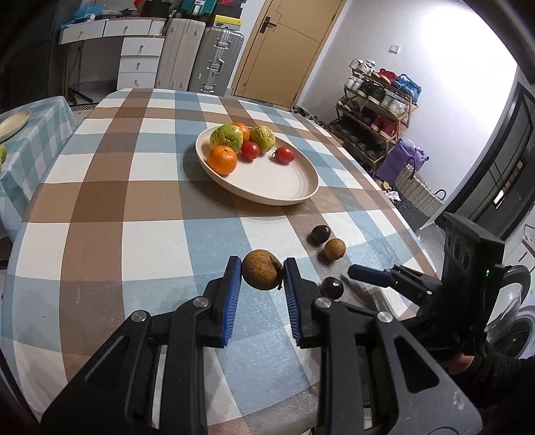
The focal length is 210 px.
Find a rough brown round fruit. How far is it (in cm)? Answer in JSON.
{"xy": [261, 269], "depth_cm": 12.1}
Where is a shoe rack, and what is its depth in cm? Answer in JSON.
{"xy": [378, 110], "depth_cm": 172.4}
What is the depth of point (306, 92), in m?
3.029
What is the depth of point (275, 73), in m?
2.601
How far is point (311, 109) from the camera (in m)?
2.967
